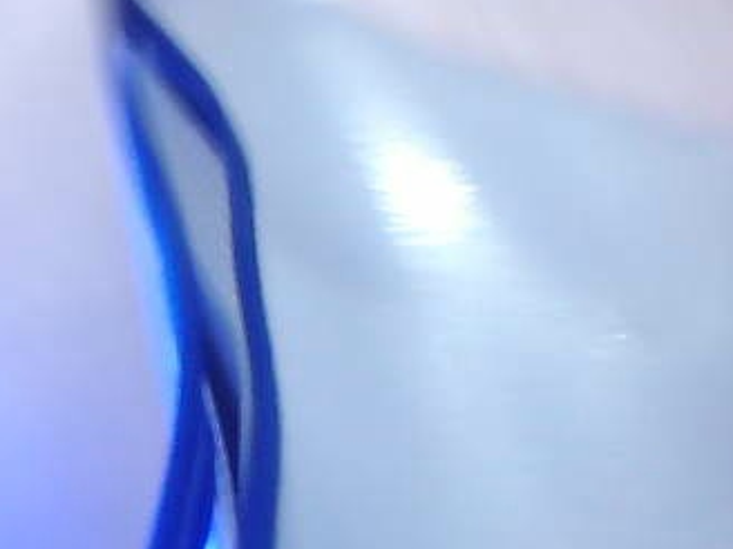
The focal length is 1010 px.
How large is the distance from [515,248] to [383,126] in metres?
0.061

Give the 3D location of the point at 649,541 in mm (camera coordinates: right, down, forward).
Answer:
(81, 77, 295)

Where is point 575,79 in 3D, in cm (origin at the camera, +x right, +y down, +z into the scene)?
(7.3, -6.8, 35.4)

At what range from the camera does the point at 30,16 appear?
1.125 feet

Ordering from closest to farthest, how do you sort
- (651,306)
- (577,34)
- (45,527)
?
(45,527)
(651,306)
(577,34)

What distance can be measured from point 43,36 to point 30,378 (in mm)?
119

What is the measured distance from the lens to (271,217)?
32.3 centimetres

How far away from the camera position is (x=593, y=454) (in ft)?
0.994

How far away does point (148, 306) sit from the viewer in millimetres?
310

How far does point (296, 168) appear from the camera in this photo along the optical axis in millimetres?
330

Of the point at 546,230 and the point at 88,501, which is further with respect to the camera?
the point at 546,230

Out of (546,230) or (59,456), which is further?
(546,230)

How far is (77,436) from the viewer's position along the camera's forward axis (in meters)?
0.293

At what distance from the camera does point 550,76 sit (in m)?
0.353

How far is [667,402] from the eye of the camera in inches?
12.26

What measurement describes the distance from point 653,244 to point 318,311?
0.112 m

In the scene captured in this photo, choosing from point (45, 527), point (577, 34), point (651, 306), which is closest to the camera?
point (45, 527)

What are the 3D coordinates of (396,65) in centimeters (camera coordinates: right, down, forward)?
(1.0, -7.2, 34.9)

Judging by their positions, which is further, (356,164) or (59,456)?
(356,164)

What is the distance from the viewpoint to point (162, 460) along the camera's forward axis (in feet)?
0.959

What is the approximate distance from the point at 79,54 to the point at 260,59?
6.0cm

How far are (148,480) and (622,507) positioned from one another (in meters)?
0.137

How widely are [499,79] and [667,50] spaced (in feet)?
0.206
